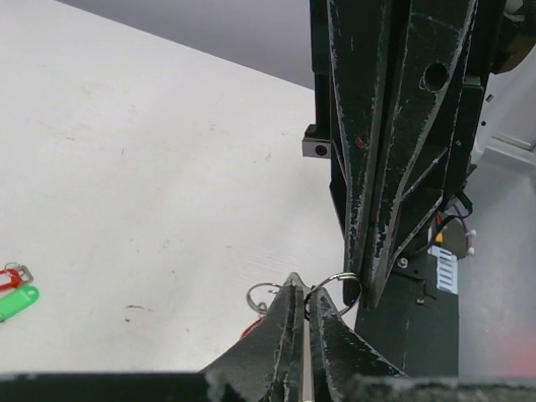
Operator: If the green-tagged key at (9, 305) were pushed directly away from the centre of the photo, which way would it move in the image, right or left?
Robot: Left.
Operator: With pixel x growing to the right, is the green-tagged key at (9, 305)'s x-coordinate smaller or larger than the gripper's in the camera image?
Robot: Smaller.
